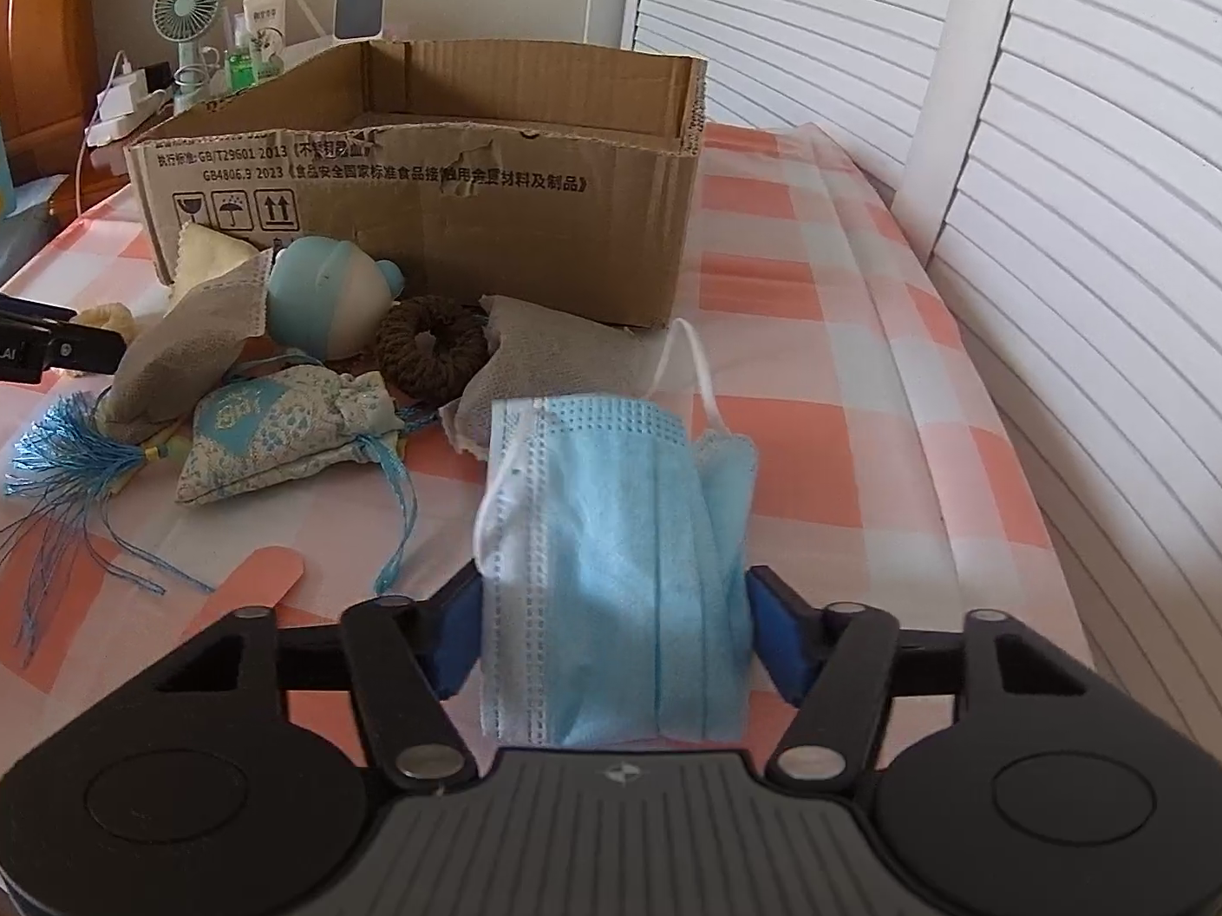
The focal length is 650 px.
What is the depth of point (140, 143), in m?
0.212
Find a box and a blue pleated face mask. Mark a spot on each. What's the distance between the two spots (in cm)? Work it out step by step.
Box: pixel (536, 172), depth: about 21.2 cm
Blue pleated face mask: pixel (608, 520), depth: about 12.5 cm
Offset across the image: about 11.0 cm
Depth offset = 21.2 - 12.5 = 8.7 cm
Straight-line distance = sqrt(offset across the image^2 + depth offset^2) = sqrt(11.0^2 + 8.7^2) = 14.0 cm
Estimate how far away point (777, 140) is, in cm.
46.2
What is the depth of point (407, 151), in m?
0.209
